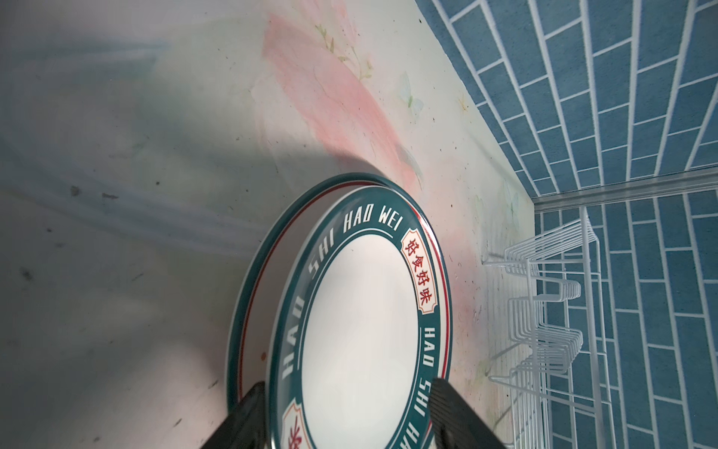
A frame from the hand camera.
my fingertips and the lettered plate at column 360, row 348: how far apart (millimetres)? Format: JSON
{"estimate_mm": 71}
